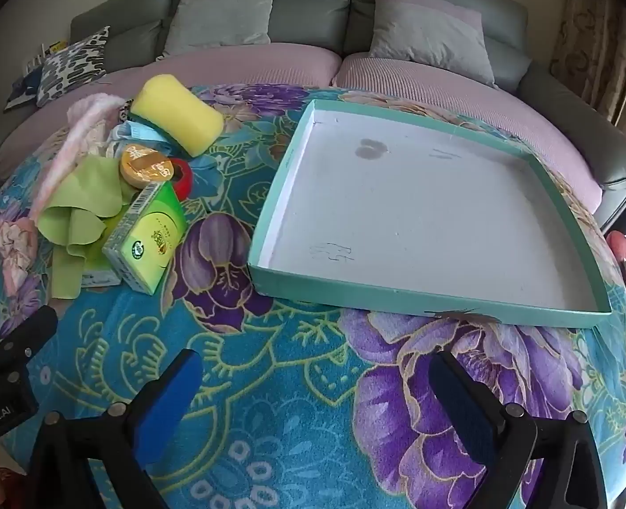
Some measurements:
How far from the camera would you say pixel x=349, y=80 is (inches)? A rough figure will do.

19 inches

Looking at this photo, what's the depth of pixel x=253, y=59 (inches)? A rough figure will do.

20 inches

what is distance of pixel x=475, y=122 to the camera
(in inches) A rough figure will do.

14 inches

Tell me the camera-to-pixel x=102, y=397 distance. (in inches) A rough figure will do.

4 inches

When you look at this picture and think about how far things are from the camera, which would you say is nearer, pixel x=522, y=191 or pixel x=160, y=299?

Pixel x=160, y=299

